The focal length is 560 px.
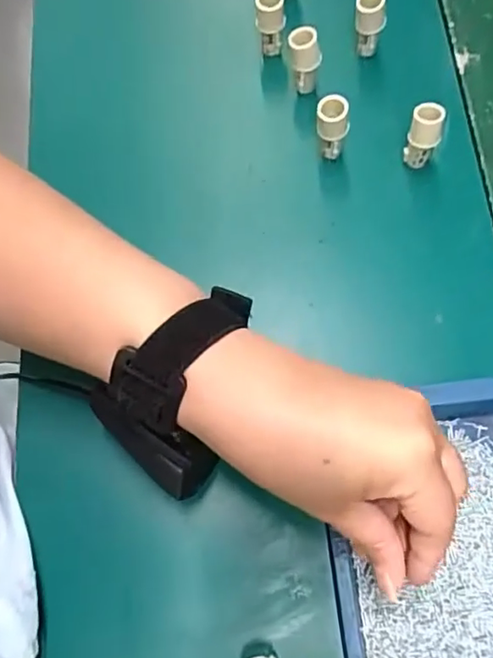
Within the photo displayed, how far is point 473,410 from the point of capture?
315mm

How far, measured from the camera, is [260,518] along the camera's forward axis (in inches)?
12.89

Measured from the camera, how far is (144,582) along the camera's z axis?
33.4cm

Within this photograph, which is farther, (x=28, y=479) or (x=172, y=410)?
(x=28, y=479)

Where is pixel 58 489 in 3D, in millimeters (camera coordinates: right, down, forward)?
(-113, 98, 336)

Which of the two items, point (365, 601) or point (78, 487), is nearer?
point (365, 601)

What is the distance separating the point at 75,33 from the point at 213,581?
1170mm

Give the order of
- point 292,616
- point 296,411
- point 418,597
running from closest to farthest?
1. point 296,411
2. point 418,597
3. point 292,616

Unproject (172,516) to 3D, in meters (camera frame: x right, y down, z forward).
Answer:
(-0.045, 0.114, 0.334)

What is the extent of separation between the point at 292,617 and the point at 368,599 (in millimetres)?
58

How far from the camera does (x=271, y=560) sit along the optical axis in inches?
12.84

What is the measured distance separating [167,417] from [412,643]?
0.170 m

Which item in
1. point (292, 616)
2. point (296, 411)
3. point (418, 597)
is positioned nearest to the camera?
point (296, 411)

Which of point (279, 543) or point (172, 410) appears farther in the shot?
point (279, 543)

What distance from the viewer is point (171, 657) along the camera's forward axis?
324mm

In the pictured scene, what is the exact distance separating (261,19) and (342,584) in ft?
1.177

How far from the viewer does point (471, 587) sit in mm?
286

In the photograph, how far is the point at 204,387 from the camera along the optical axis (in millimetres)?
236

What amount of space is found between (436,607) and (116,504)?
18.8 cm

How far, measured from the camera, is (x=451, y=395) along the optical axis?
0.306 m

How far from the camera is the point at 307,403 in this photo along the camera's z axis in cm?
23.4

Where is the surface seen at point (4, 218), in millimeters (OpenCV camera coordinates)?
(-112, -50, 263)

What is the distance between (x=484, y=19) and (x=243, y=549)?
40.1cm
